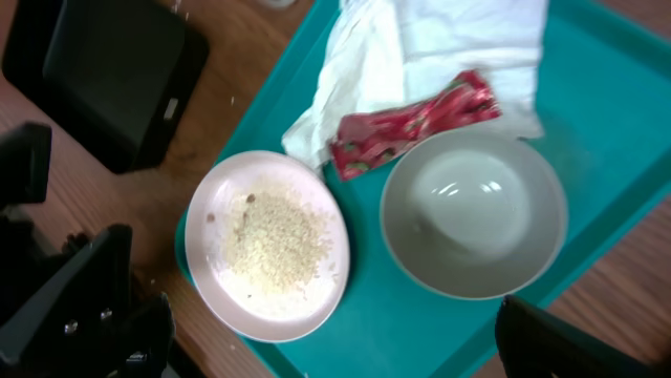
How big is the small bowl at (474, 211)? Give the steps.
Real size ~ 12.4 cm
Opposite edges: (381, 214), (566, 214)
Size in the image = 566 - 381 = 185 px
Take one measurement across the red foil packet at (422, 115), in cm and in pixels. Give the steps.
Real size ~ 13.0 cm
Opposite edges: (333, 154), (489, 87)
Size in the image = sqrt((489 - 333)**2 + (154 - 87)**2) = 170 px
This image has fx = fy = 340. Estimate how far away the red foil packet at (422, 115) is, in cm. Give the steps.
Depth = focal length * real size / size in the image = 340 * 13.0 / 170 = 26.0 cm
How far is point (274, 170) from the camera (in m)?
0.337
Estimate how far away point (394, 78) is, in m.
0.279
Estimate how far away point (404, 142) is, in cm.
25.8
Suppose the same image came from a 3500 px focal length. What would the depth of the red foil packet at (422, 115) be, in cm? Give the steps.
Depth = focal length * real size / size in the image = 3500 * 13.0 / 170 = 267.6 cm
